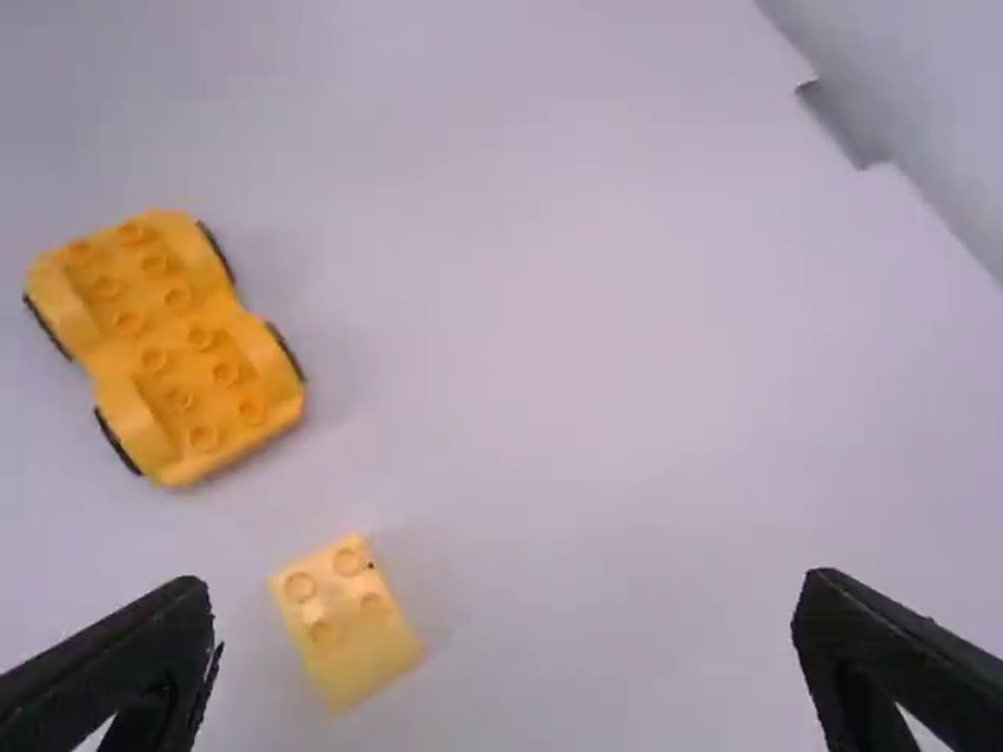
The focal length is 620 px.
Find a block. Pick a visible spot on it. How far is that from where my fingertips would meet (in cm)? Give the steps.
Where the fingertips would meet: at (507, 608), depth ≈ 9.5 cm
Block: at (350, 630), depth ≈ 19.2 cm
Ahead = object depth − fingertip depth = 19.2 − 9.5 = 9.7 cm
Right of the fingertips ≈ -4.9 cm
Down from the fingertips ≈ 4.3 cm
Distance = √(ahead² + right² + down²) = √(9.7² + (-4.9)² + 4.3²) = 11.7 cm
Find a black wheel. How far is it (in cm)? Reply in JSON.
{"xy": [105, 430], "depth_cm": 19.4}
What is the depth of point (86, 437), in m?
0.209
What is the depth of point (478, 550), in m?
0.228
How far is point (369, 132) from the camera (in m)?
0.284
